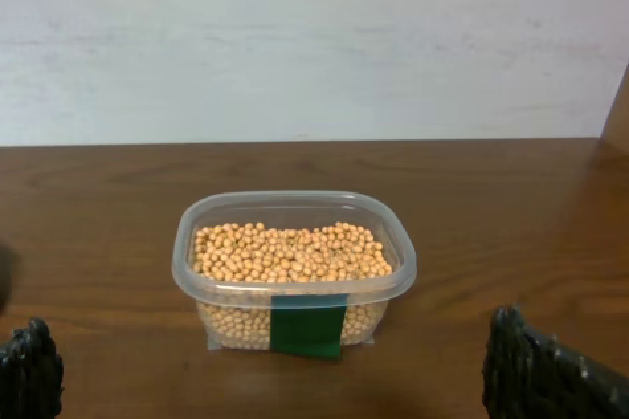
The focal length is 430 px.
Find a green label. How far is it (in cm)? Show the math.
Location: (306, 329)
Opposite edges: (270, 321), (341, 327)
Apparent span = √((341 − 270)² + (327 − 321)²) = 71 px
Actual span ≈ 4.5 cm
Depth = focal length × actual span ÷ apparent span = 430 × 4.5 ÷ 71 = 27.3 cm
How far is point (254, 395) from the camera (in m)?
0.273
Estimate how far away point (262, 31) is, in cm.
54.7
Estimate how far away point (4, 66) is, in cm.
54.7
